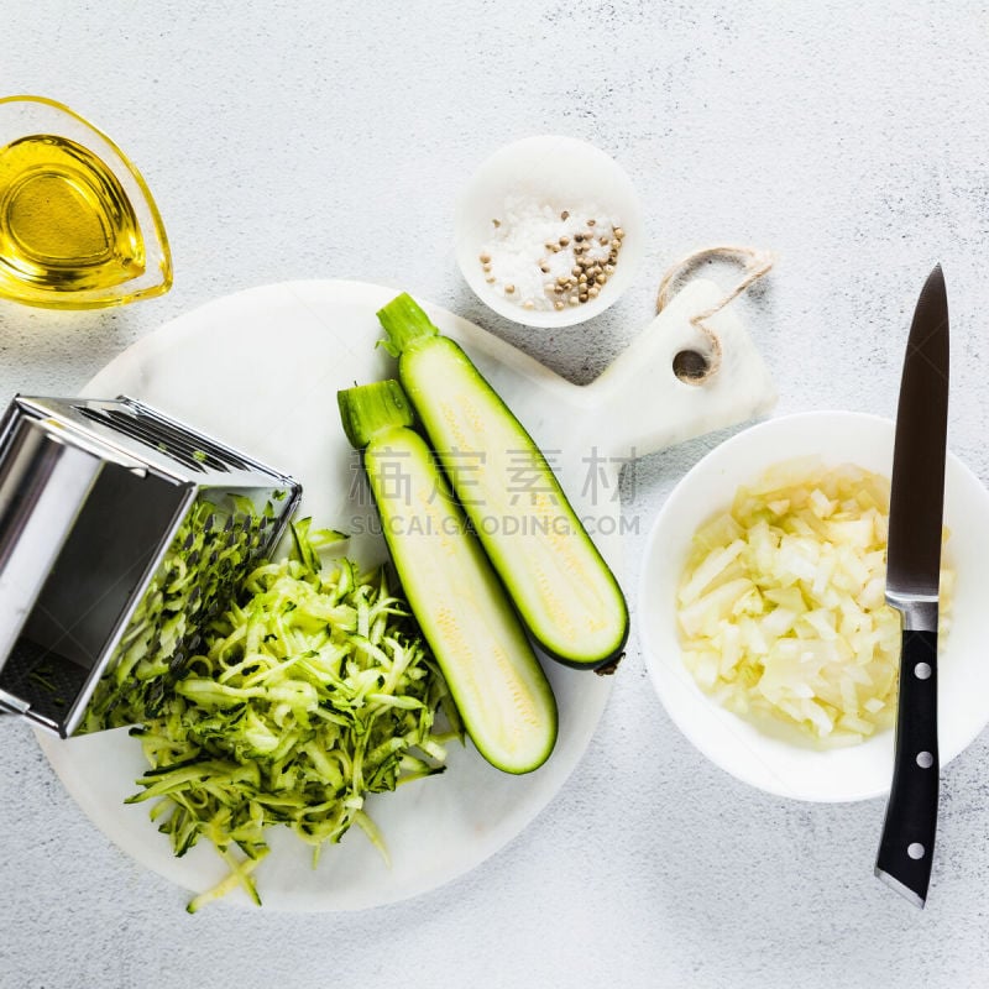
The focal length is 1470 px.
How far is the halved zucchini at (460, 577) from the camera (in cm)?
58.4
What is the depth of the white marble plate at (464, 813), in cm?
60.4
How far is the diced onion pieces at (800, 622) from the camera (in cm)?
58.4
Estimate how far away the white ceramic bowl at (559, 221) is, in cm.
60.4
